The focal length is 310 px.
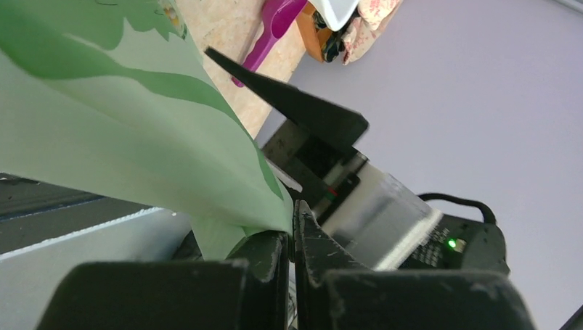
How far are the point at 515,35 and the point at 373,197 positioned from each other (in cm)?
87.2

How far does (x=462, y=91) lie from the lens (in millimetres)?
822

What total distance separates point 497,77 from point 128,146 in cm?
94.0

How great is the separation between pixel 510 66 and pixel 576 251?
49.7 cm

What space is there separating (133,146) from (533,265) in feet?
3.36

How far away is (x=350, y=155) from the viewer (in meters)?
0.18

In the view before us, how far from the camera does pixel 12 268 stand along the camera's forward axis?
0.39 m

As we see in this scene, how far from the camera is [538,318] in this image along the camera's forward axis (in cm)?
81.2

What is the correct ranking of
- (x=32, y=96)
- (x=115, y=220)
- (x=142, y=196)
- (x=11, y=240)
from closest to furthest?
1. (x=32, y=96)
2. (x=142, y=196)
3. (x=11, y=240)
4. (x=115, y=220)

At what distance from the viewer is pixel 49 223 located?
397 mm

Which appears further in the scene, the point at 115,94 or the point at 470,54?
the point at 470,54

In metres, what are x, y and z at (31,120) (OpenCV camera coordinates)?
(-0.063, -0.011, 0.076)

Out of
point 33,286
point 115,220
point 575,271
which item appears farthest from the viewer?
point 575,271

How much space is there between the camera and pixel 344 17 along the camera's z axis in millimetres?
467

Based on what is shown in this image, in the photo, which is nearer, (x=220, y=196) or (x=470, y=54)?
(x=220, y=196)

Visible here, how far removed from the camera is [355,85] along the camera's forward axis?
891 millimetres

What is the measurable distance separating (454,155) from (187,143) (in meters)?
0.88

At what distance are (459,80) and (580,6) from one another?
297 mm

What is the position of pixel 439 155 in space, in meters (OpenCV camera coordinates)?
(0.403, -0.026, 0.847)

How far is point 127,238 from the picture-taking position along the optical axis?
58.9 cm

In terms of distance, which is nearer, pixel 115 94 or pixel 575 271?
pixel 115 94

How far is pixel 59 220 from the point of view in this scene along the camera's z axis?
0.41m

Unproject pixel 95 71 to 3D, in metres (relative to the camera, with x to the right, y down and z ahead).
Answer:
(-0.050, -0.024, 0.080)
